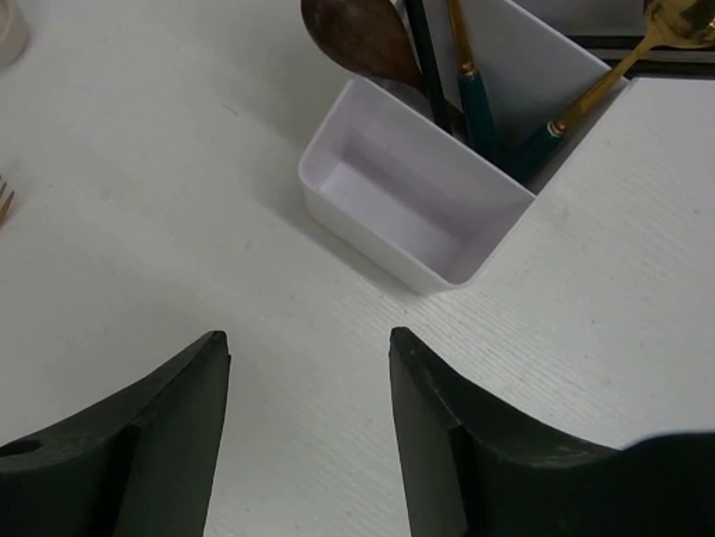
please estimate depth for the surface at x=338, y=241
Report lengths in mm. Answer: 317 millimeters.
Let me know how far beyond the dark wooden spoon at x=361, y=28 the white box at x=417, y=204 sits along the viewing direction. Report lengths in mm. Answer: 98 millimeters.
How far does the white box at x=417, y=204 sit from the surface at x=386, y=125? Report lengths in mm. Answer: 65 millimeters.
Is the surface at x=346, y=135 nearer to the camera than the surface at x=335, y=205, or the other way round? Answer: The surface at x=335, y=205.
Find the depth of the surface at x=523, y=181. Report lengths in mm. Answer: 261 millimeters.
